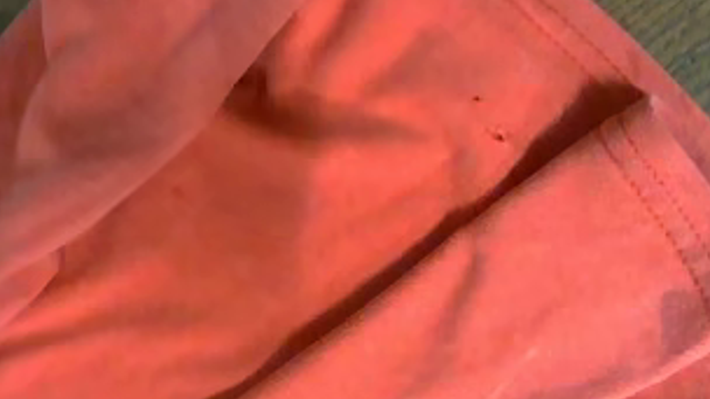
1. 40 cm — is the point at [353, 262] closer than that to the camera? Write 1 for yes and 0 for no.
1
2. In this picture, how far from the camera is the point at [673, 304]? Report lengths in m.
0.202 m
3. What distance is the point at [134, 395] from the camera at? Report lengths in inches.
10.3 in
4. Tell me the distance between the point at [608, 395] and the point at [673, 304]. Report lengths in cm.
3.2 cm
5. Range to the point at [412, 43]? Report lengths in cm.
21.7 cm
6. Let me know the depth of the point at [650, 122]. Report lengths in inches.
7.8 in
